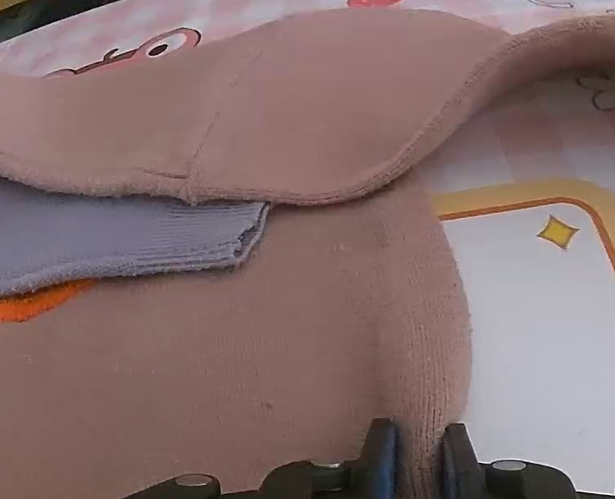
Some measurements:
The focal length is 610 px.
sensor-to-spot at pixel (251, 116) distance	9.1 inches
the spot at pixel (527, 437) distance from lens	6.2 inches
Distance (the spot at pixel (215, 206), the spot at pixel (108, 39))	11.3 inches
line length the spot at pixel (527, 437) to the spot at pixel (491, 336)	1.4 inches
